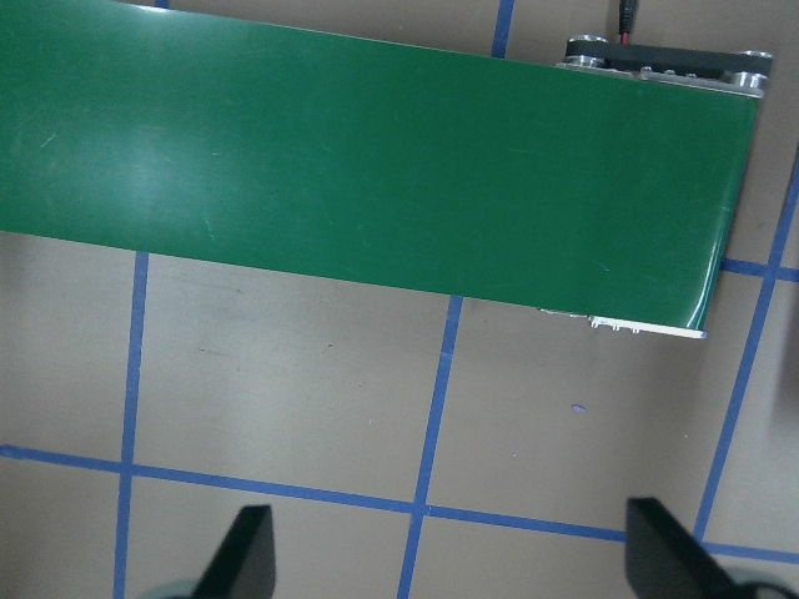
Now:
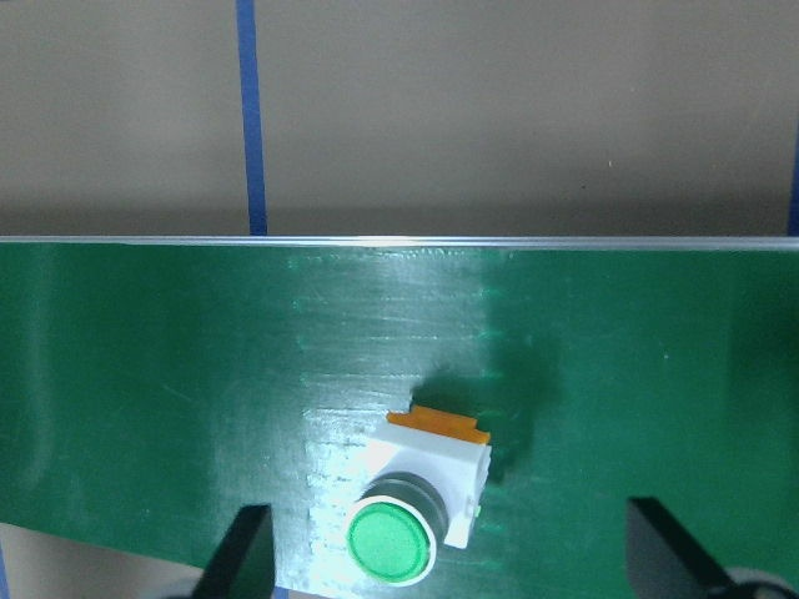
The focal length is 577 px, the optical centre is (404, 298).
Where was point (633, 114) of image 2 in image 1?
[415, 0]
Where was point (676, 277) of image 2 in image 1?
[423, 66]
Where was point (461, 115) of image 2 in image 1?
out of view
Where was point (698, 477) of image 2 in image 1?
[424, 178]
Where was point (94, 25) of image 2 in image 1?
out of view
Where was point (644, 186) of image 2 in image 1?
[417, 44]
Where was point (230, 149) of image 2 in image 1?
out of view
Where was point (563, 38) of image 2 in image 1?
out of view
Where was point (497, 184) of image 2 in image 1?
[333, 28]
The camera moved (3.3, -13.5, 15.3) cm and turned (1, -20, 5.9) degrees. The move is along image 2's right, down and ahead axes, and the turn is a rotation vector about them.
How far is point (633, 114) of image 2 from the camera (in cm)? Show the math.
Same point in image 1: (415, 0)
Lens distortion: small
Corrected for the turn = (415, 0) rotated by (-1, 20, -5.9) degrees = (592, -15)
Shift in y = -15 - 114 = -129 px
Pixels from centre = -15 - 298 = -313 px
Depth = (focal length · move down - pixels from centre · move ahead) / shift = (577 · (-13.5) - (-313) · 15.3) / (-129) = (-7789.5 - (-4788.9)) / (-129) = -3000.6 / (-129) = 23.3 cm
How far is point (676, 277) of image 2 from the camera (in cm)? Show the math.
Same point in image 1: (423, 66)
Lens distortion: small
Corrected for the turn = (423, 66) rotated by (-1, 20, -5.9) degrees = (608, 51)
Shift in y = 51 - 277 = -226 px
Pixels from centre = 51 - 298 = -247 px
Depth = (focal length · move down - pixels from centre · move ahead) / shift = (577 · (-13.5) - (-247) · 15.3) / (-226) = (-7789.5 - (-3779.1)) / (-226) = -4010.4 / (-226) = 17.7 cm
